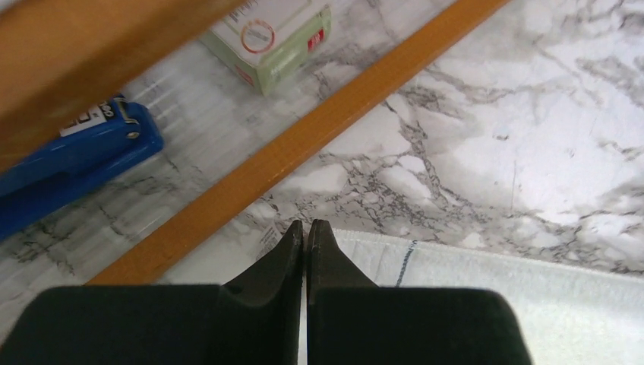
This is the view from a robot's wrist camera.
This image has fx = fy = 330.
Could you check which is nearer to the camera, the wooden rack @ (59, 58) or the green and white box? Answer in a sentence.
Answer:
The closer one is the wooden rack.
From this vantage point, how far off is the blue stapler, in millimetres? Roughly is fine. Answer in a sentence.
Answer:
It's 166 mm away.
